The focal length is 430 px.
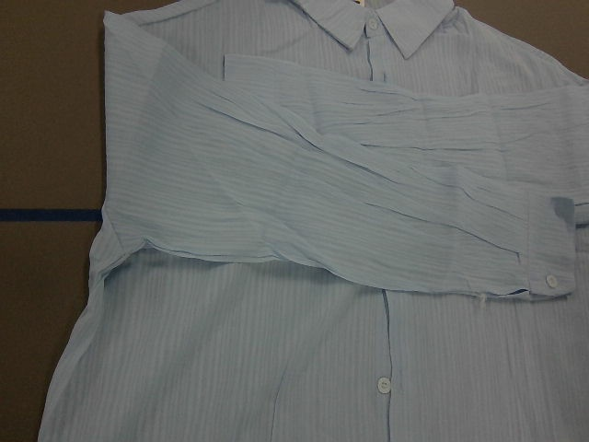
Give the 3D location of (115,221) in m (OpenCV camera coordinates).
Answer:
(-0.140, -0.002, 0.335)

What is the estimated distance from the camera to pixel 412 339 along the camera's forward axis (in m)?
0.370

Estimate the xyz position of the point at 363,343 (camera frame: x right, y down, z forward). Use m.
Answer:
(0.058, 0.101, 0.359)

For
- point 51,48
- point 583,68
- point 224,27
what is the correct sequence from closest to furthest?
point 51,48
point 224,27
point 583,68

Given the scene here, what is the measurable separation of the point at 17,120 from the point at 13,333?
0.170m

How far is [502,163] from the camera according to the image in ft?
1.484

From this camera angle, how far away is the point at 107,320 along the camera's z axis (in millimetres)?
319

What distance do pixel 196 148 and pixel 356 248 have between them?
0.166 metres

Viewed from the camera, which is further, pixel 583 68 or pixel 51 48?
pixel 583 68

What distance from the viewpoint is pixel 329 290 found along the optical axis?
1.199 feet

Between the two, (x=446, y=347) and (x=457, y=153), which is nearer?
(x=446, y=347)

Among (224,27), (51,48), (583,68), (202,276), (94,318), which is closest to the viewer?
(94,318)

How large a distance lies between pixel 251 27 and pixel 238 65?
0.050 m

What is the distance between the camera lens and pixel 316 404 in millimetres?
335

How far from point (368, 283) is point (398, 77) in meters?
0.226

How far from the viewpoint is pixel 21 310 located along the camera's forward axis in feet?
1.011

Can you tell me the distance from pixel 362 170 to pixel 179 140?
0.558ft

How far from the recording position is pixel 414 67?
464 millimetres

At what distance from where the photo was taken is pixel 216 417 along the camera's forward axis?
1.036 ft

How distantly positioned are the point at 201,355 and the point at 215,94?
231 millimetres

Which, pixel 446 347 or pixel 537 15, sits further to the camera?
pixel 537 15

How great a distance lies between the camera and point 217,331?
33.4 cm

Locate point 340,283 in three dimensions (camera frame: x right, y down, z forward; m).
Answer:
(0.040, 0.051, 0.370)
